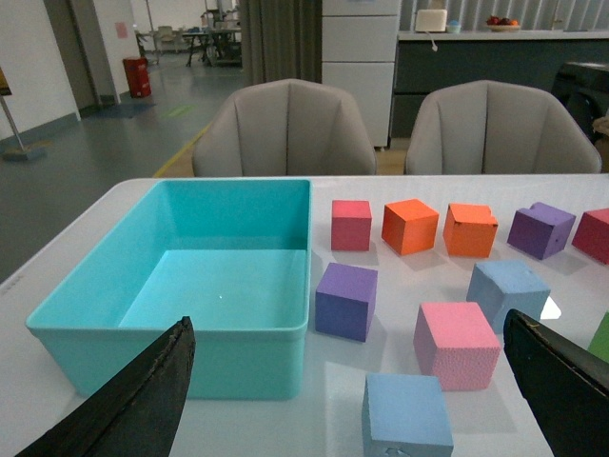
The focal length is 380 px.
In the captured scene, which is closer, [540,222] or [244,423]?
[244,423]

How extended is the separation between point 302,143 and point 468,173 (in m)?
0.475

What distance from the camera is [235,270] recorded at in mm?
553

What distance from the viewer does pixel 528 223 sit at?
56.7cm

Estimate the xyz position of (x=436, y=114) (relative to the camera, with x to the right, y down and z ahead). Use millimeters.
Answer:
(352, -317, 1008)

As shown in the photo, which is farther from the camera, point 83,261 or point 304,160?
point 304,160

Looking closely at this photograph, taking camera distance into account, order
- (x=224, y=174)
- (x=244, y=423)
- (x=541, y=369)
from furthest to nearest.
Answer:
(x=224, y=174), (x=244, y=423), (x=541, y=369)

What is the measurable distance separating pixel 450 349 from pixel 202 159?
81.2 centimetres

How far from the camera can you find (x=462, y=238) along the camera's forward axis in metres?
0.559

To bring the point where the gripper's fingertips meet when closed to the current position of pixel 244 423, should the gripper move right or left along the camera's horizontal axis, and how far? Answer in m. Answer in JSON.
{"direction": "left", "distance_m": 0.064}

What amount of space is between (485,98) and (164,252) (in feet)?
3.102

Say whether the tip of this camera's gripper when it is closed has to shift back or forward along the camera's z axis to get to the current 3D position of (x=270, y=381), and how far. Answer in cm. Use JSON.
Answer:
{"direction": "forward", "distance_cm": 24.2}

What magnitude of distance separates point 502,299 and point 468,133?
754mm

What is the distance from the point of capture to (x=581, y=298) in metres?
0.493

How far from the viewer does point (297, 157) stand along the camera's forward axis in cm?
106.1

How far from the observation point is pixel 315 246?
0.613 metres

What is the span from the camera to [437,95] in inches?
40.63

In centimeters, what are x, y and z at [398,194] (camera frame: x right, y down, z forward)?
(19.5, -8.1, 78.7)

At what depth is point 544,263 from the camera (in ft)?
1.849

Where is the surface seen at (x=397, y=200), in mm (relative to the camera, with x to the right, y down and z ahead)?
(187, -67, 762)

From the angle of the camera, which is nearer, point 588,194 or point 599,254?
point 599,254

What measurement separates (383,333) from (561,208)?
515 millimetres

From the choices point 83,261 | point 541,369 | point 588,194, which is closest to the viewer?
point 541,369

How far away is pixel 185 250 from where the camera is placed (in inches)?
23.55

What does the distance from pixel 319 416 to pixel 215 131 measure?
82.2cm

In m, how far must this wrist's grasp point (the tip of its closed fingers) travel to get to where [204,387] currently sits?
0.296

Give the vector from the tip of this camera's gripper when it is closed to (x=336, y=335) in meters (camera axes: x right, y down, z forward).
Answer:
(0.028, 0.095, 0.332)
